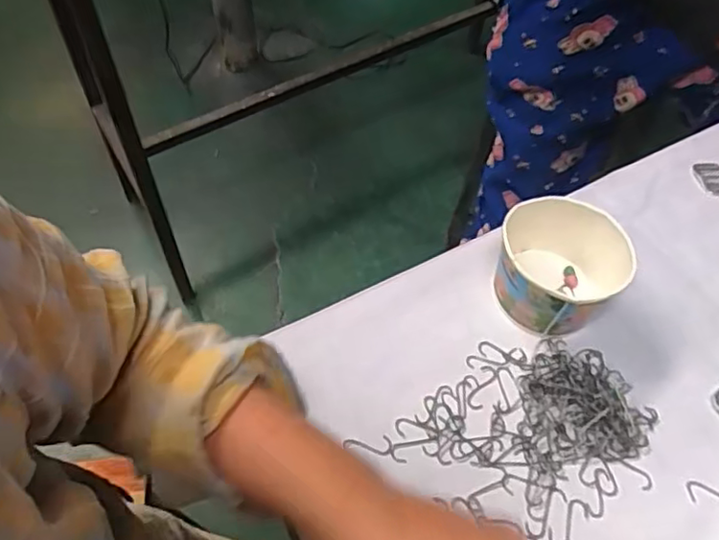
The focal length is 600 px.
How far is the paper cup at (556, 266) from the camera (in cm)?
47.8
